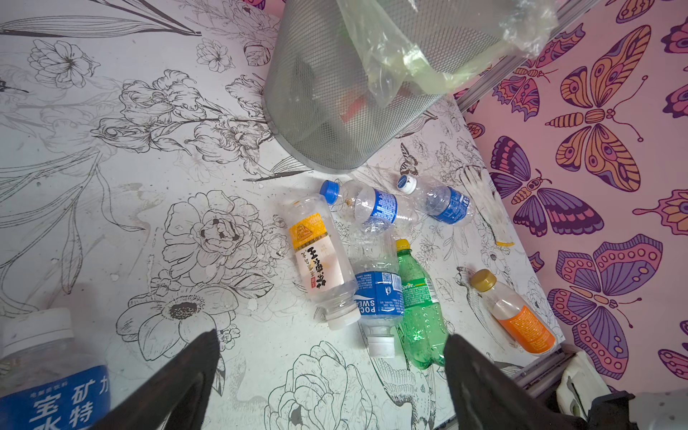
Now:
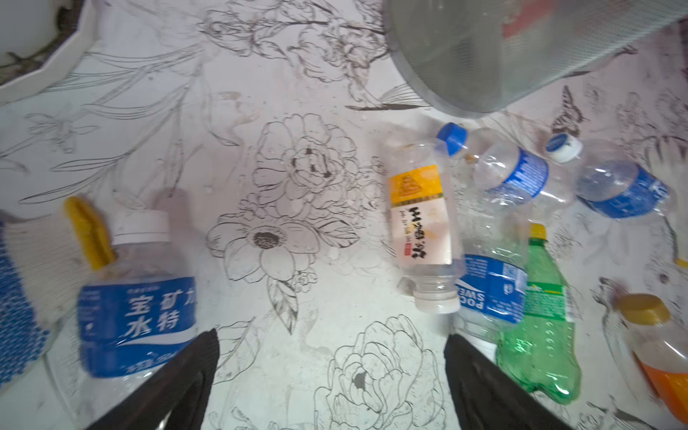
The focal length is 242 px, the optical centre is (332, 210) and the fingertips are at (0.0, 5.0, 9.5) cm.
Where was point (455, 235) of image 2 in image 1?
[343, 261]
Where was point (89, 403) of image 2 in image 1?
out of view
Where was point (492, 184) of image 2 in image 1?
[366, 218]
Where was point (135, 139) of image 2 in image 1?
[21, 245]
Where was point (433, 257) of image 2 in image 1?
[331, 282]
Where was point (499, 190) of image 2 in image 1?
[369, 221]
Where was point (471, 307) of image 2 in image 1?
[368, 313]
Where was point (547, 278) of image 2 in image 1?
[416, 276]
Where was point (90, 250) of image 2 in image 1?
out of view
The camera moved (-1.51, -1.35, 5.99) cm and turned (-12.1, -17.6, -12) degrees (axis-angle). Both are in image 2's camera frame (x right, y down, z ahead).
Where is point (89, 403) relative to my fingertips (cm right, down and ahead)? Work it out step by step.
Same point in image 1: out of view, so can't triangulate
Depth by eye ≈ 13.9 cm
Right of the camera ≈ -14.1 cm
Down from the camera ≈ 10.5 cm
From the fingertips = (right, down, depth) - fingertips = (-14.1, 10.5, 13.9) - (0.0, 5.0, 9.5) = (-14.1, 5.5, 4.4) cm
Would the fingertips close on that exact spot? no
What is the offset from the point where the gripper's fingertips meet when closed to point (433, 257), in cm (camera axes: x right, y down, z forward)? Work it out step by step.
Same point in image 1: (331, 282)
Lens distortion: small
Without the rotation = (331, 282) rotated by (12.1, 17.6, 12) degrees = (396, 237)
Shift in x = 396 - 433 = -37 px
Pixels from centre = 396 - 332 = 64 px
Depth = (focal length * move right - pixels from centre * move ahead) / shift = (242 * (-1.51) - 64 * 5.99) / (-37) = (-365.42 - 383.36) / (-37) = -748.78 / (-37) = 20.2 cm
Right of the camera ≈ 8.5 cm
Down from the camera ≈ 3.7 cm
From the fingertips = (right, down, depth) - fingertips = (8.5, 3.7, 20.2) - (0.0, 5.0, 9.5) = (8.5, -1.3, 10.7) cm
Would the fingertips close on that exact spot? no
